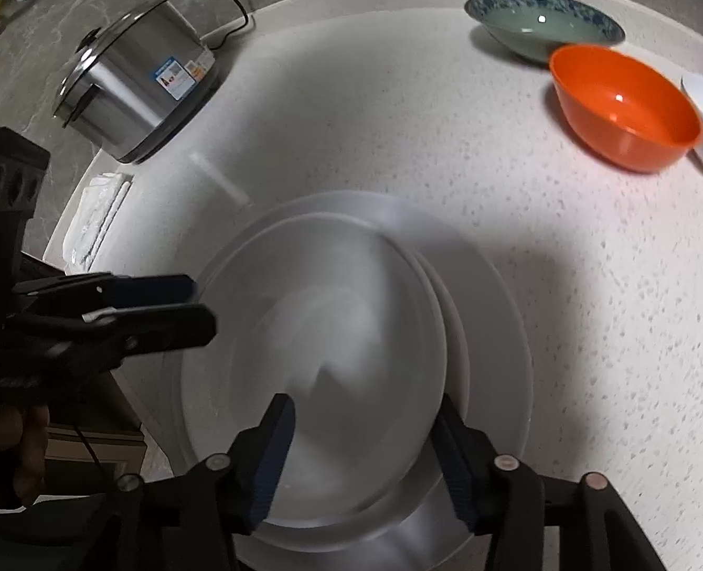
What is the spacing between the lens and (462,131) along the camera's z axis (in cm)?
20.3

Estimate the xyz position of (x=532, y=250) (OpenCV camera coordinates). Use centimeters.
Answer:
(9.8, -2.1, 15.5)

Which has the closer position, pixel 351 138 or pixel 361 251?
pixel 361 251

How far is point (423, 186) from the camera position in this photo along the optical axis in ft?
0.642

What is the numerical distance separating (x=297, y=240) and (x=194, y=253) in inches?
6.06

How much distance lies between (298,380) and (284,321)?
0.032m

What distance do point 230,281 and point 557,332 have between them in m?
0.169

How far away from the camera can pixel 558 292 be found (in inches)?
5.57

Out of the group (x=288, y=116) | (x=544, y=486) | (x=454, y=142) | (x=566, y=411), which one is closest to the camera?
(x=544, y=486)

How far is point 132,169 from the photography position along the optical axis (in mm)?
441

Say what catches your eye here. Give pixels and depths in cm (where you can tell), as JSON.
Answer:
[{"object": "orange bowl", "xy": [627, 108]}, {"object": "folded cloth", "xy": [97, 213], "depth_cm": 39.7}, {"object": "blue-patterned bowl", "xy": [543, 22]}, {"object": "steel rice cooker", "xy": [134, 87], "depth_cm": 30.1}]

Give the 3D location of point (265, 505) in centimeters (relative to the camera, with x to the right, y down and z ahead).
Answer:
(-2.4, 5.8, 6.9)

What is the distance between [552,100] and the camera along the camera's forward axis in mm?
186

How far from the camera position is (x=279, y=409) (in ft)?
0.325

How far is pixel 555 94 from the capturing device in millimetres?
188

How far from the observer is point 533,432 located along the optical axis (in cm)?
12.2

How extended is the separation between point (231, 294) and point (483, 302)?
12.4 cm

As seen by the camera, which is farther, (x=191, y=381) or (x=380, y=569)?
(x=191, y=381)
